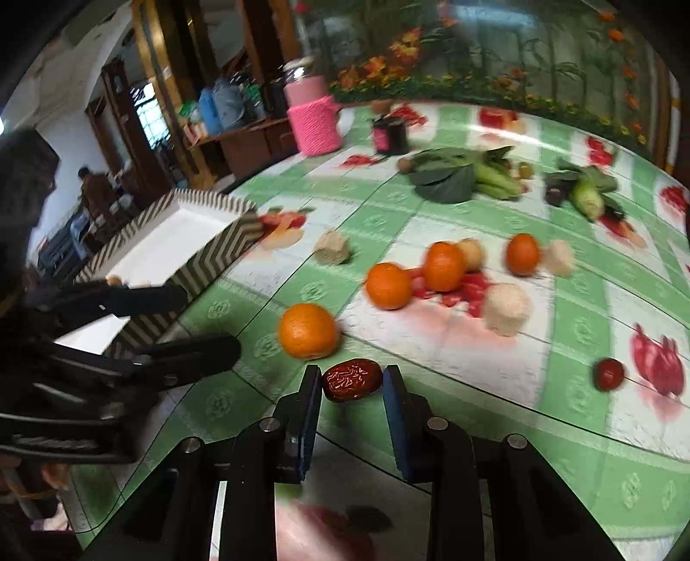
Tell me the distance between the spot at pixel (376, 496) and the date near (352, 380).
approximately 5.9 centimetres
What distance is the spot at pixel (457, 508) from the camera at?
approximately 4.4 centimetres
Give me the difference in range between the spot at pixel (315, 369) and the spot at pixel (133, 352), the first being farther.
approximately 4.3 centimetres
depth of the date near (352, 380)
approximately 11.5 centimetres
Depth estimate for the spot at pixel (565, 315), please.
approximately 14.0 centimetres
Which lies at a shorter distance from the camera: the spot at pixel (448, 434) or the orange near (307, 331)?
the spot at pixel (448, 434)
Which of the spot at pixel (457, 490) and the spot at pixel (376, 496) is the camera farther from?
the spot at pixel (376, 496)
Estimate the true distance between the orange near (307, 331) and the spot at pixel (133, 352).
approximately 8.7 centimetres
